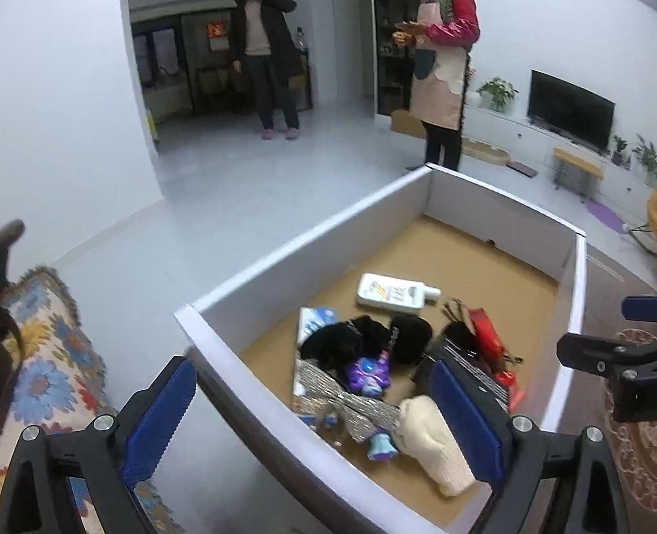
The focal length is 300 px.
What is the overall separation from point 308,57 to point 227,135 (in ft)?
4.982

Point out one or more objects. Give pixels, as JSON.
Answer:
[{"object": "white bottle", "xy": [395, 290]}, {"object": "TV", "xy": [569, 109]}, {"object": "purple toy", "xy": [366, 371]}, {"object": "silver bow clip", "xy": [352, 406]}, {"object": "cream knitted mitten", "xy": [434, 445]}, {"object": "floral-covered sofa", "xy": [45, 367]}]

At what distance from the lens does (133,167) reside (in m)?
1.518

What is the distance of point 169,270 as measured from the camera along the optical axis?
1191 mm

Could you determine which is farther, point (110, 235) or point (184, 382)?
point (110, 235)

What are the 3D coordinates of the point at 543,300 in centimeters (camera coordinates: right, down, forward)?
(30.8, 4.6, 34.4)

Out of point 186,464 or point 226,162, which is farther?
point 226,162

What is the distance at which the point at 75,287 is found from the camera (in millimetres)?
1135

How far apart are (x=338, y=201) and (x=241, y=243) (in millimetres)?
565

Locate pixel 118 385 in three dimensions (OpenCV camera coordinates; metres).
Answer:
(-0.697, 0.395, 0.761)

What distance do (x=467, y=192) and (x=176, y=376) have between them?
0.478 meters

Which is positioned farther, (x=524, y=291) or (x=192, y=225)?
(x=192, y=225)

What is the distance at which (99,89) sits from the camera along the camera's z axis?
42.76 inches

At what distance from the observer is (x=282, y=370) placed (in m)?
0.297

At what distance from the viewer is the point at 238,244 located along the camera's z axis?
1300mm

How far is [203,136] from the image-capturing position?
2.729 m

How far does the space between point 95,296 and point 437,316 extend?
142.1 cm

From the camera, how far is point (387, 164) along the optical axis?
1.955 m
